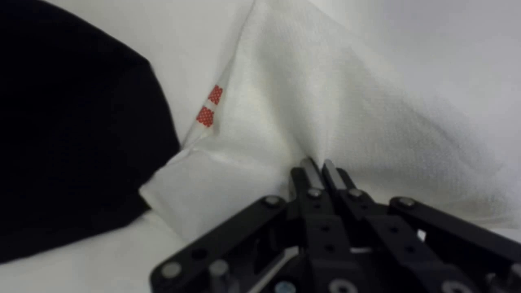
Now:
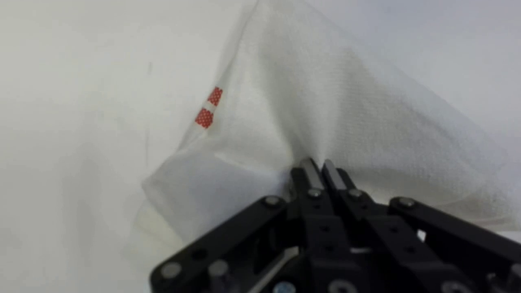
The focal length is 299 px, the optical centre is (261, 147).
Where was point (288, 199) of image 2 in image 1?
moved
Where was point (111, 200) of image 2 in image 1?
out of view
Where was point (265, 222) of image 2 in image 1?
on the gripper
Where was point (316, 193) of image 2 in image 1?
on the gripper
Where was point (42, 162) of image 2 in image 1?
out of view
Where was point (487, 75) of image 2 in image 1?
out of view
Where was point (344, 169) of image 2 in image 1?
moved
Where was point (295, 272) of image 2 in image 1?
on the gripper
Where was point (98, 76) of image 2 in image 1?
out of view
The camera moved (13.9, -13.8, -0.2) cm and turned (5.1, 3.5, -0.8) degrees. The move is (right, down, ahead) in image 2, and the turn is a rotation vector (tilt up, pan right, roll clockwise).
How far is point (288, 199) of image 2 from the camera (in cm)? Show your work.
Match in image 1: it moved, so can't triangulate
Depth ~ 17.0 cm
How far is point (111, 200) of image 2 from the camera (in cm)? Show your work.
Match in image 1: out of view, so can't triangulate
Depth ~ 18.8 cm
